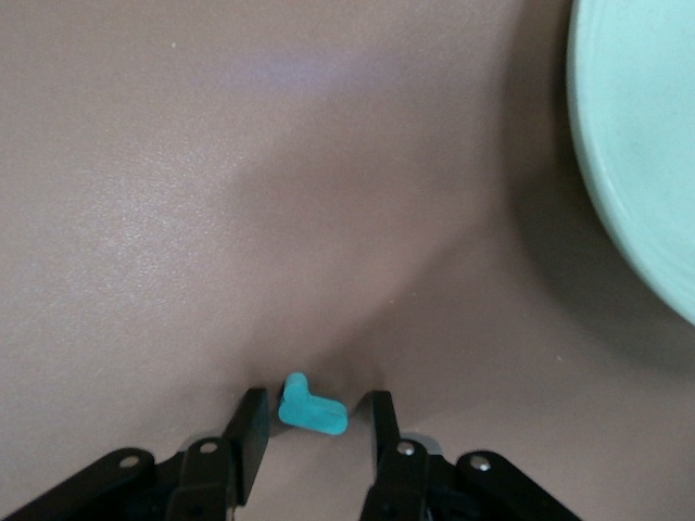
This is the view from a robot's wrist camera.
Operator: What's the distance from my viewpoint to the green plate at column 642, row 162, in meters?
Robot: 0.140 meters.
Operator: How far off is the point at column 319, row 328 from whoever took this picture, in meters?
Robot: 0.153 meters.
Operator: Tell me the distance from the viewpoint to the point at column 402, row 391. Report lengths in meters.
Robot: 0.159 meters.
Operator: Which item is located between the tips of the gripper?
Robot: The small blue object
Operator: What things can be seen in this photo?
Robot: A small blue object, part of a pale green round dish, and two black gripper fingers are on or above a plain light surface.
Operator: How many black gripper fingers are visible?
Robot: There are two black gripper fingers.
Operator: Estimate the distance from the camera to the point at column 253, row 132. Report lengths in meters.
Robot: 0.141 meters.
